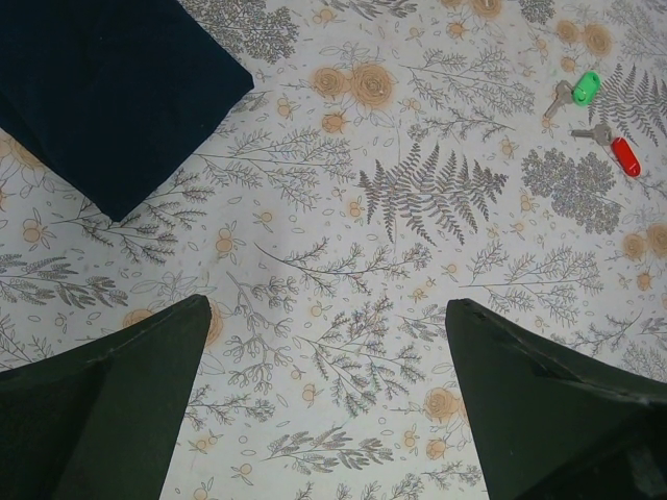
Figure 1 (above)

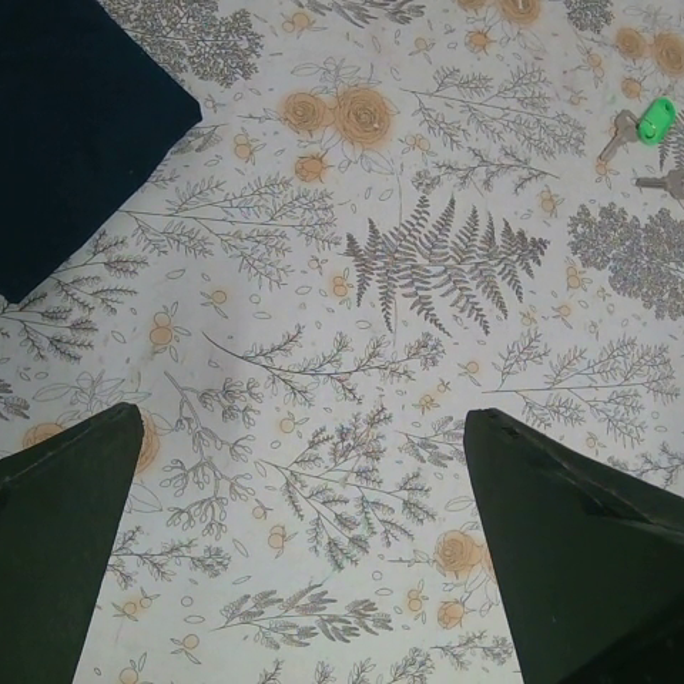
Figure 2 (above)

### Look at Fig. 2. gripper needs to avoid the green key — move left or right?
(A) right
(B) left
B

